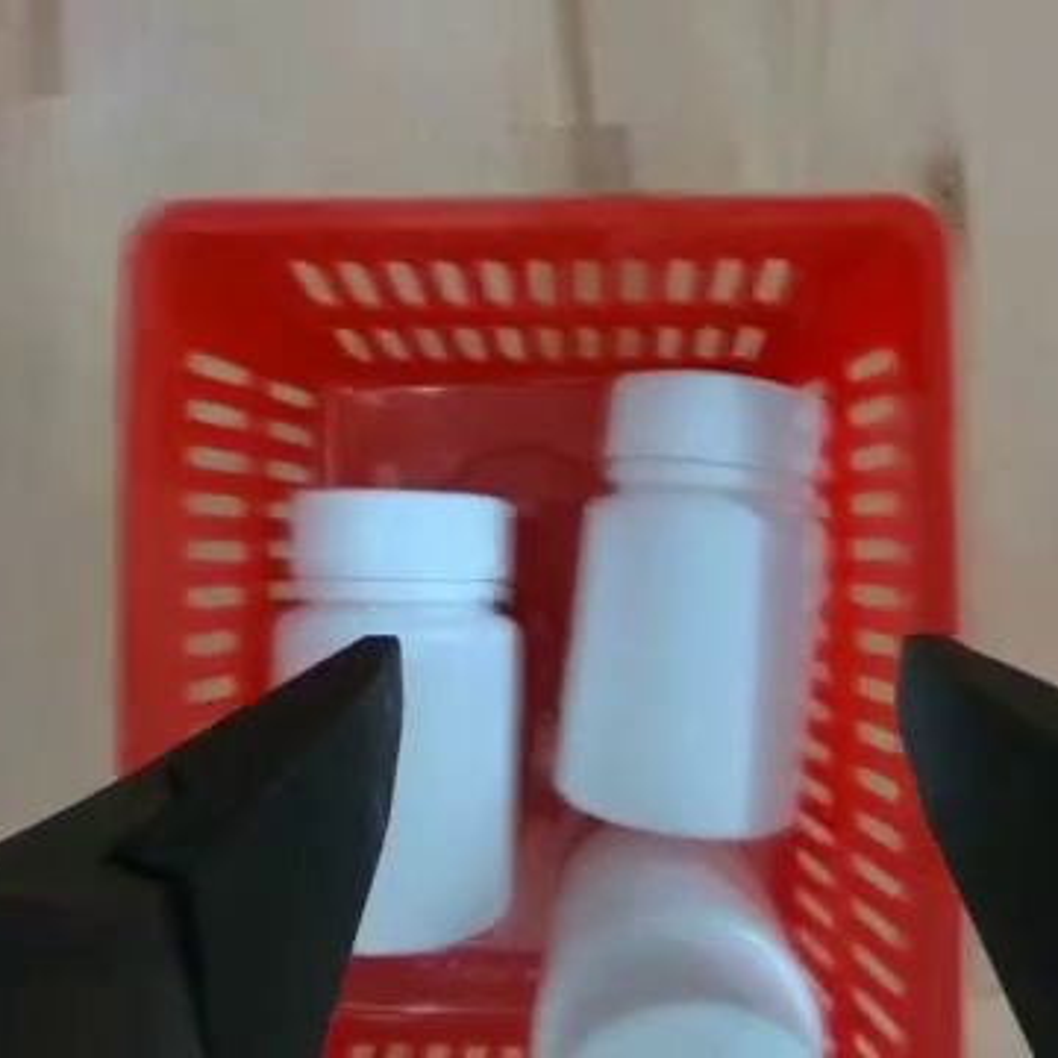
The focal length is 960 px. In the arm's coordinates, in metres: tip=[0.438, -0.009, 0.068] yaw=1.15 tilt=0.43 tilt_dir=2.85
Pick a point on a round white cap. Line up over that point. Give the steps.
Round white cap: at (374, 533)
Spot straight below the gripper: (665, 657)
Gap right in the picture: about -0.044 m
Gap up in the picture: about 0.018 m
Picture right, in the arm's axes = (cos(yaw), sin(yaw)) = (cos(1.15), sin(1.15)) = (0.408, 0.913)
Picture up, in the arm's axes = (-sin(yaw), cos(yaw)) = (-0.913, 0.408)
Move = gap right * picture right + gap up * picture up = -0.044 * (0.408, 0.913) + 0.018 * (-0.913, 0.408) = (-0.034, -0.033) m
New position = tip + move = (0.438, -0.009) + (-0.034, -0.033) = (0.404, -0.042) m
Length of the move = sqrt((-0.034)^2 + (-0.033)^2) = 0.047 m
Lined up to begin with (within 0.02 m)? 0.047 >= 0.02, so no
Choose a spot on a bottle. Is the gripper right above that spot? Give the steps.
Bottle: at (695, 606)
Spot straight below the gripper: (665, 657)
Gap right in the picture: about 0.004 m
Gap up in the picture: about 0.007 m
Picture right, in the arm's axes = (cos(yaw), sin(yaw)) = (cos(1.15), sin(1.15)) = (0.408, 0.913)
Picture up, in the arm's axes = (-sin(yaw), cos(yaw)) = (-0.913, 0.408)
Move = gap right * picture right + gap up * picture up = 0.004 * (0.408, 0.913) + 0.007 * (-0.913, 0.408) = (-0.005, 0.007) m
New position = tip + move = (0.438, -0.009) + (-0.005, 0.007) = (0.433, -0.002) m
Length of the move = sqrt((-0.005)^2 + 0.007^2) = 0.009 m
Lined up (within 0.02 m)? 0.009 < 0.02, so yes
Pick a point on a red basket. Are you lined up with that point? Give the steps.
Red basket: at (383, 342)
Spot straight below the gripper: (665, 657)
Gap right in the picture: about -0.049 m
Gap up in the picture: about 0.053 m
Picture right, in the arm's axes = (cos(yaw), sin(yaw)) = (cos(1.15), sin(1.15)) = (0.408, 0.913)
Picture up, in the arm's axes = (-sin(yaw), cos(yaw)) = (-0.913, 0.408)
Move = gap right * picture right + gap up * picture up = -0.049 * (0.408, 0.913) + 0.053 * (-0.913, 0.408) = (-0.068, -0.023) m
New position = tip + move = (0.438, -0.009) + (-0.068, -0.023) = (0.370, -0.032) m
Length of the move = sqrt((-0.068)^2 + (-0.023)^2) = 0.072 m
Lined up (within 0.02 m)? 0.072 >= 0.02, so no
